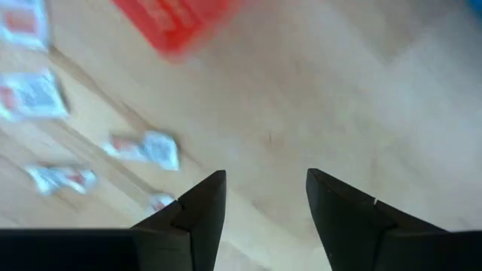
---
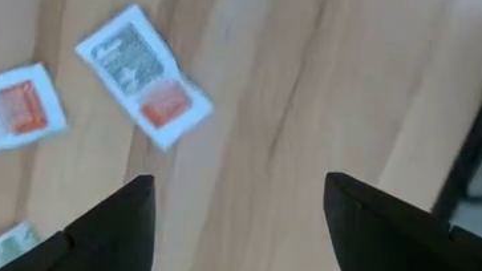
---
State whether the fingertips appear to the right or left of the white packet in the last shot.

right

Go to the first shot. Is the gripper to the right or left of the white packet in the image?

right

